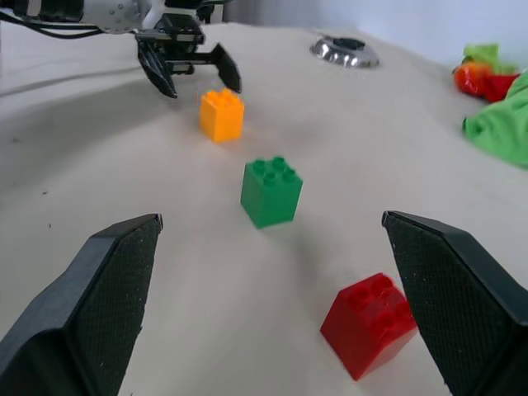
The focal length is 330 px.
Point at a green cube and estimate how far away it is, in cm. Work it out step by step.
Position in the image: (272, 185)
Edge pixels: (271, 160), (271, 224)
Span in pixels = 224 − 160 = 64 px
Physical span ≈ 4.6 cm
Depth = focal length × physical span ÷ span in pixels = 330 × 4.6 ÷ 64 = 23.7 cm
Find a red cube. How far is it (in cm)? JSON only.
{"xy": [369, 323], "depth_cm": 14.7}
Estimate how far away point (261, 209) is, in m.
0.224
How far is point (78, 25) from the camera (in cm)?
35.3
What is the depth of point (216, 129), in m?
0.310
